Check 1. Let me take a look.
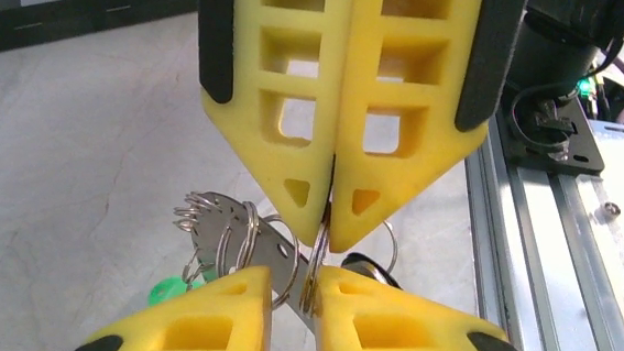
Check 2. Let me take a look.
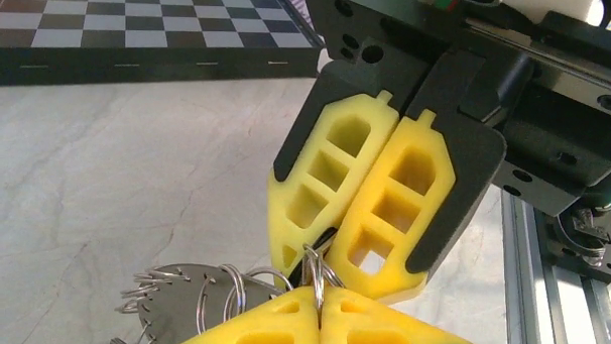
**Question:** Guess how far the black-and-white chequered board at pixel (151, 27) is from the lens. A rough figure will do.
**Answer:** The camera is 431 mm from the black-and-white chequered board at pixel (151, 27).

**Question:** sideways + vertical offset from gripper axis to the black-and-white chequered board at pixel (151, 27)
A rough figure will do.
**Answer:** Needs 181 mm to the left and 14 mm up to point at the black-and-white chequered board at pixel (151, 27).

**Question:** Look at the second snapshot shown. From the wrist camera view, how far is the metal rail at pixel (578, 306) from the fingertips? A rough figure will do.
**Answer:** 281 mm in a straight line.

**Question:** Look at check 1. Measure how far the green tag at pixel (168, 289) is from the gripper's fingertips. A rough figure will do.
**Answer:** That's about 160 mm.

